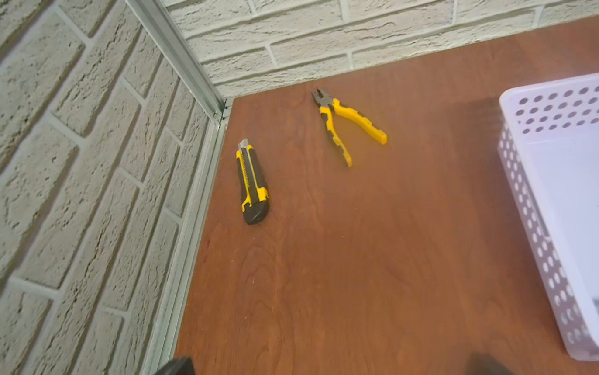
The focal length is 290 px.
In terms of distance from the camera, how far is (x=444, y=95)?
442 mm

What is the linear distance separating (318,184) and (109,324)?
1.004 ft

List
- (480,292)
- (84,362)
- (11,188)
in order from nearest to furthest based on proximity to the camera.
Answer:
(480,292), (11,188), (84,362)

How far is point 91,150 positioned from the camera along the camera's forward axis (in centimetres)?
39.2

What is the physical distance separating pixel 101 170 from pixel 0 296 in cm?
15.6

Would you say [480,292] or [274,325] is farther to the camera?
[274,325]

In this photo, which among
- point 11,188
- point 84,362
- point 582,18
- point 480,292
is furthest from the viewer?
point 582,18

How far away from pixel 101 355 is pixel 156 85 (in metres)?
0.366

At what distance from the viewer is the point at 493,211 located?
320mm

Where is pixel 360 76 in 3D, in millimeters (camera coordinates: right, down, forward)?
(114, -189, 532)

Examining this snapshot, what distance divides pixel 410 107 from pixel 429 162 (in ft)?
0.357

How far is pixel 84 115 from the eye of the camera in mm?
390

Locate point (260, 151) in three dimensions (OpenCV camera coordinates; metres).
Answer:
(-0.063, -0.056, 0.511)

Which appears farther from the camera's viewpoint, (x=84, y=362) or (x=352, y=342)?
(x=84, y=362)

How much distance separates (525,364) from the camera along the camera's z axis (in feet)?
0.792

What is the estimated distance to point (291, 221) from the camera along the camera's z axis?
0.412m

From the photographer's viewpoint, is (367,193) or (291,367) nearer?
(291,367)

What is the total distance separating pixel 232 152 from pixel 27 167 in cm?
26.3

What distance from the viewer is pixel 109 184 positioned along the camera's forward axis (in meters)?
0.407

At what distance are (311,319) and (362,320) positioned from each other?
0.059 meters

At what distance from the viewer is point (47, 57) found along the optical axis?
36.1cm

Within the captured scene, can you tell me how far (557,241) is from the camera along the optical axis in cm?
21.3

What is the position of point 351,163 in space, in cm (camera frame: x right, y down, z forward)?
(7.8, -3.3, 42.5)
